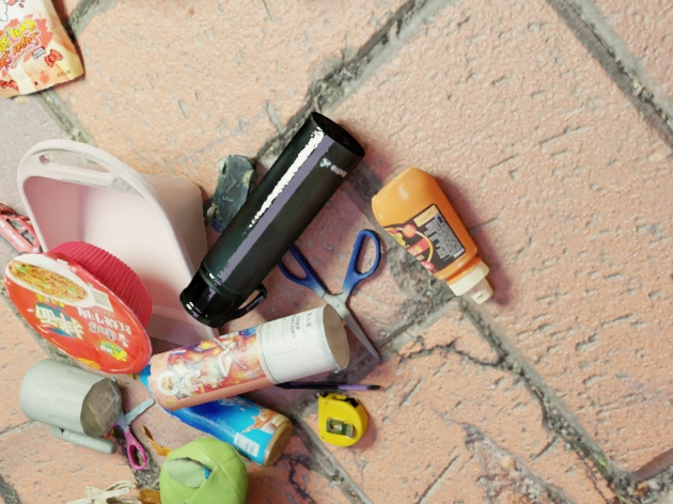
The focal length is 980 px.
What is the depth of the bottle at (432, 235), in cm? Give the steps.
Edges: (383, 186), (492, 295)
Physical size across the view: about 15.0 cm
Apparent size = sqrt((492 - 383)^2 + (295 - 186)^2) = 154 px
Distance = focal length * physical size / apparent size = 980 * 15.0 / 154 = 95.5 cm
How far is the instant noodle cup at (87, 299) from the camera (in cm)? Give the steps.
Edges: (12, 259), (148, 361)
Physical size across the view: about 19.5 cm
Apparent size = sqrt((148 - 12)^2 + (361 - 259)^2) = 170 px
Distance = focal length * physical size / apparent size = 980 * 19.5 / 170 = 112.4 cm
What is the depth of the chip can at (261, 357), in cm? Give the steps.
Edges: (148, 381), (347, 333)
Physical size across the view: about 22.4 cm
Apparent size = sqrt((347 - 148)^2 + (381 - 333)^2) = 205 px
Distance = focal length * physical size / apparent size = 980 * 22.4 / 205 = 107.1 cm
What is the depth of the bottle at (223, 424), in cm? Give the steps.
Edges: (175, 410), (272, 465)
Physical size across the view: about 13.2 cm
Apparent size = sqrt((272 - 175)^2 + (465 - 410)^2) = 112 px
Distance = focal length * physical size / apparent size = 980 * 13.2 / 112 = 115.5 cm
